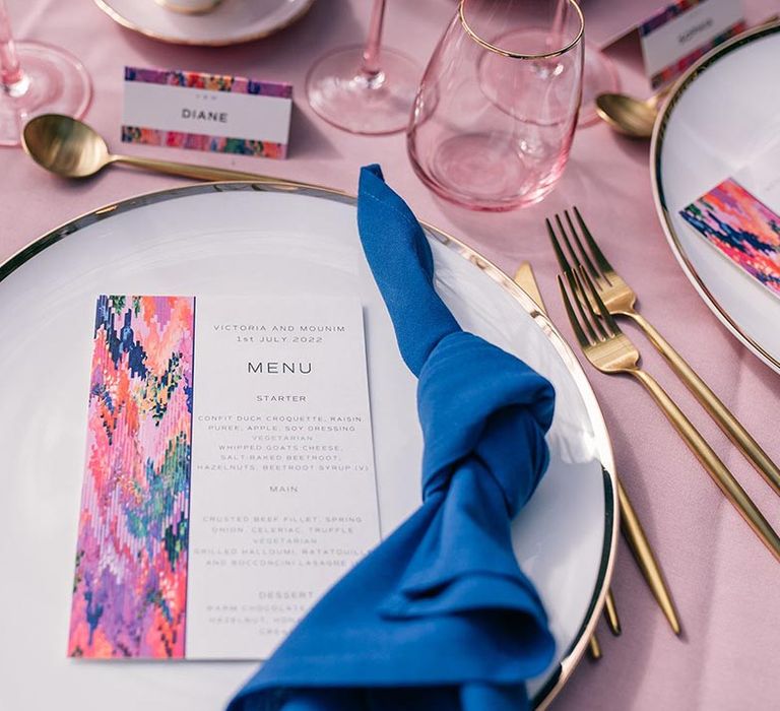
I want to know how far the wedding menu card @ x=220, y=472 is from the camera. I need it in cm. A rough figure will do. 68 cm
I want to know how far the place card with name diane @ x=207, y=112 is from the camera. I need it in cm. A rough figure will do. 84 cm
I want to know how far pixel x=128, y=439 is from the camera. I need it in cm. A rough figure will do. 69 cm
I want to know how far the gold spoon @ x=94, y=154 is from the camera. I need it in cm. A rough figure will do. 83 cm
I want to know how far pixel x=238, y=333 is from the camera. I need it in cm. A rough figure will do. 73 cm
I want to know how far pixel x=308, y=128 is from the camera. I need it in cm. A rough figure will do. 88 cm
